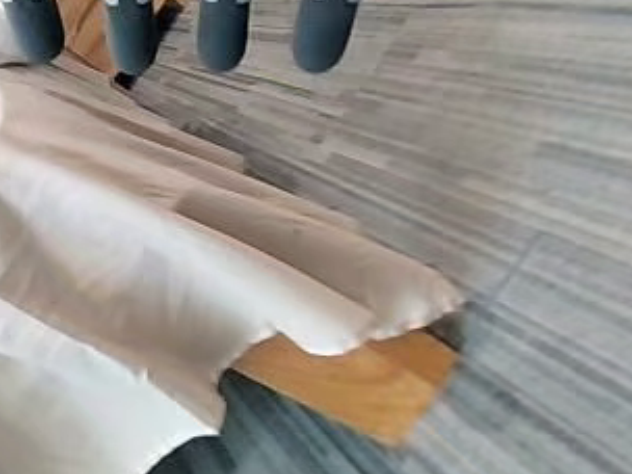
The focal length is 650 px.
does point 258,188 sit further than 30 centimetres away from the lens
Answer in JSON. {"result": true}
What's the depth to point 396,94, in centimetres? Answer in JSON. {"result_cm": 96.2}
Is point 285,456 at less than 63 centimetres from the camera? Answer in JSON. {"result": false}
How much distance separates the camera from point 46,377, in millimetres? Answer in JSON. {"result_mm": 524}
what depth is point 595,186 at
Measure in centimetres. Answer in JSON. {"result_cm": 72.4}
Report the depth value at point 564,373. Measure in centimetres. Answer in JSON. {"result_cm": 66.5}
